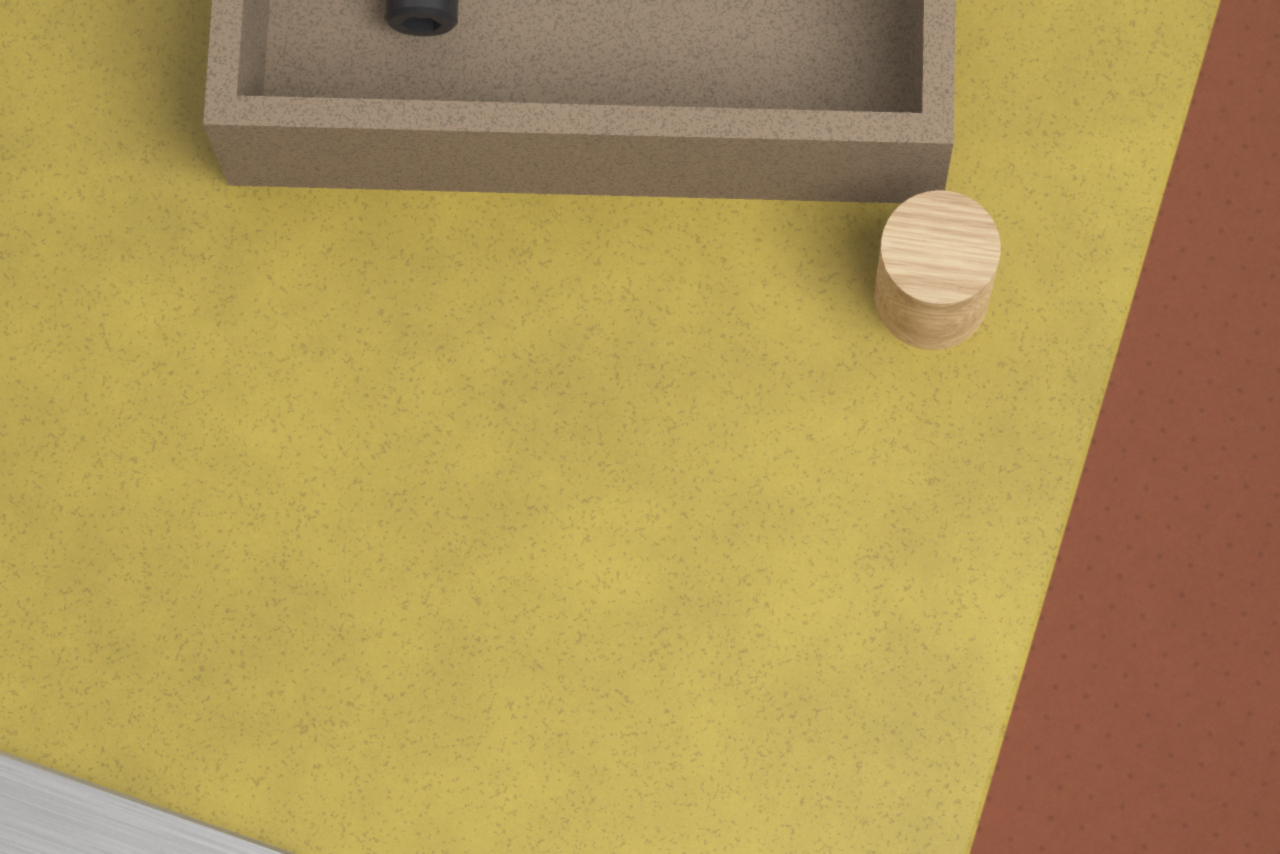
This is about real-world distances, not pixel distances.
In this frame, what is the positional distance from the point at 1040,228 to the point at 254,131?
329 millimetres

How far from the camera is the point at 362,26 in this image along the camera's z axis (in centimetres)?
150.8

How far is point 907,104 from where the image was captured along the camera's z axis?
149.3cm

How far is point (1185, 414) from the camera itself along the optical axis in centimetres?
242.7

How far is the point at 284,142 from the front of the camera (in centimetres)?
143.9

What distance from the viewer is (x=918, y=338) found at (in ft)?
4.773

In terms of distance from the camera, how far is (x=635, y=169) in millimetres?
1455

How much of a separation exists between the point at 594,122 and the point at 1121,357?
1.081 metres

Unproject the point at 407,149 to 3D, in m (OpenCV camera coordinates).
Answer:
(-0.094, -0.113, 1.442)

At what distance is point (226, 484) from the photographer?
145.9 centimetres

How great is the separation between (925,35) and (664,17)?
5.25 inches

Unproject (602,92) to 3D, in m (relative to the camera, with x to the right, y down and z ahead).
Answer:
(-0.016, -0.141, 1.497)

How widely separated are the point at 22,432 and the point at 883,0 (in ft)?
1.328

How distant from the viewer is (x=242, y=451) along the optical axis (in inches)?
57.60

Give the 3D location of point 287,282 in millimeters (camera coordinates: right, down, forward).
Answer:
(-147, -60, 1482)

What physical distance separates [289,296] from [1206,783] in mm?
1064

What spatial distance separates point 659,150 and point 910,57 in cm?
13.3

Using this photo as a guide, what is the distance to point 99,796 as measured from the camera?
141.5 centimetres
